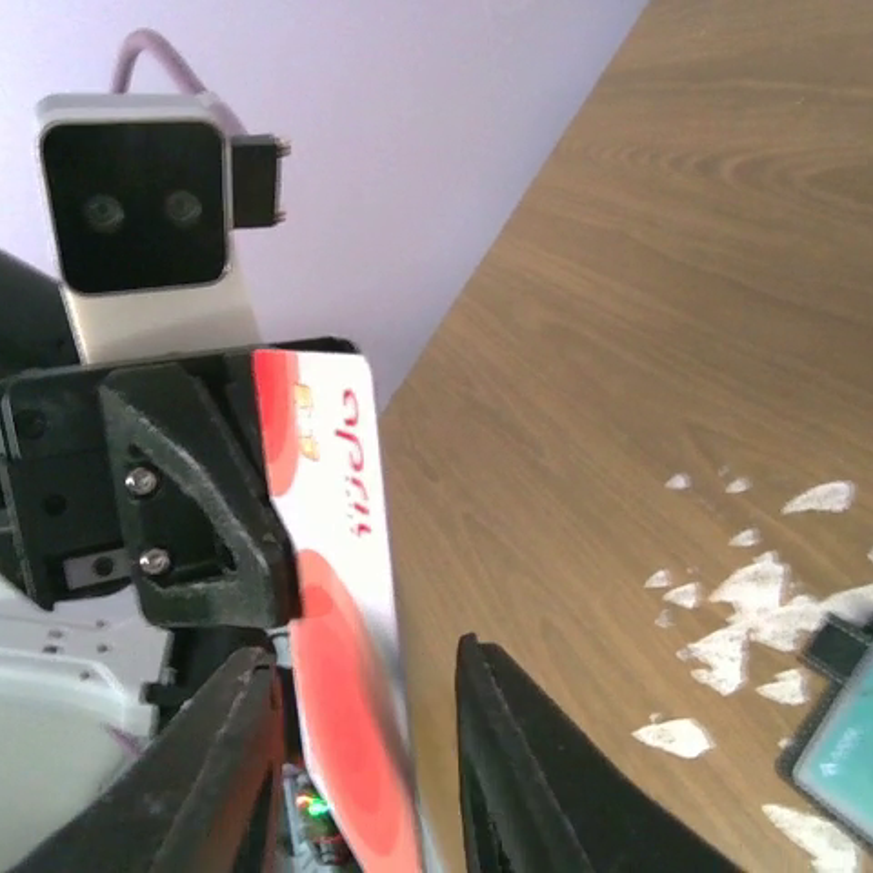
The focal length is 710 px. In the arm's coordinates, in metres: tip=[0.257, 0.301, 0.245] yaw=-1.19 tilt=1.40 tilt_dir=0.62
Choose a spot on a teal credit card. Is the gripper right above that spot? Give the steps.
Teal credit card: at (870, 764)
Going straight down, the gripper lands at: (372, 684)
Gap right in the image ≈ -0.020 m (as if seen from straight overhead; perspective puts the point's pixel right of the landing spot)
Gap up in the image ≈ 0.048 m (as if seen from straight overhead; perspective puts the point's pixel below the landing spot)
Image right, in the arm's axes = (cos(yaw), sin(yaw)) = (cos(-1.19), sin(-1.19)) = (0.372, -0.928)
Image up, in the arm's axes = (-sin(yaw), cos(yaw)) = (0.928, 0.372)
Move = gap right × image right + gap up × image up = -0.020 × (0.372, -0.928) + 0.048 × (0.928, 0.372) = (0.037, 0.036) m
Target = tip + move = (0.257, 0.301) + (0.037, 0.036) = (0.294, 0.337) m
Length of the move = √(0.037² + 0.036²) = 0.052 m
Lined up (within 0.02 m)? 0.052 ≥ 0.02, so no
